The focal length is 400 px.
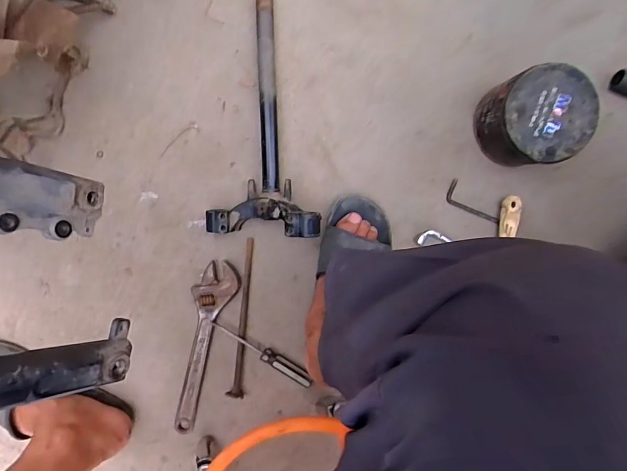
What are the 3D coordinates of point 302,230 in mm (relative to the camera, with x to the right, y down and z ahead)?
(-15, -7, 533)

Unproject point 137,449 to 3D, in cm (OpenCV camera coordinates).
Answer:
(-29.0, 35.2, 65.9)

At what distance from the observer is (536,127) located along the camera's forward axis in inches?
20.41

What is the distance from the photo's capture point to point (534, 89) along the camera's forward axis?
510 millimetres

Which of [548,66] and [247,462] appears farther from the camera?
[247,462]

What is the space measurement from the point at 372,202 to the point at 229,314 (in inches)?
11.08

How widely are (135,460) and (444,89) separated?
0.767m

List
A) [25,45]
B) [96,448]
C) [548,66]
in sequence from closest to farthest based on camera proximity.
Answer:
[25,45] → [548,66] → [96,448]

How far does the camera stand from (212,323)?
62.4cm

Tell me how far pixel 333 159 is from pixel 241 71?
18.8 cm

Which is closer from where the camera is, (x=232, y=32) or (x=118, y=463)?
(x=232, y=32)

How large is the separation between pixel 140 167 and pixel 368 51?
386 millimetres

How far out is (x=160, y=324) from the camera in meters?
0.631

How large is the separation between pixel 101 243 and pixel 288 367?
0.350 metres

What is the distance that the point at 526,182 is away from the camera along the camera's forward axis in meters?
0.576

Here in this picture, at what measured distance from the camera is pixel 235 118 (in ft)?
1.968

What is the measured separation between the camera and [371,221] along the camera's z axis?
605 mm

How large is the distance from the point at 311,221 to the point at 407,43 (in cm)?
30.1

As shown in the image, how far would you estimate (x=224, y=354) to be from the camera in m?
0.632

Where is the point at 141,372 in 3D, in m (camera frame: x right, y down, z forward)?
(-0.275, 0.219, 0.639)

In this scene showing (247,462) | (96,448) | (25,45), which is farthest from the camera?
(247,462)

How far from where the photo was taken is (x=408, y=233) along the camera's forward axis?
0.605 m

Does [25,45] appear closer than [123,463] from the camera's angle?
Yes
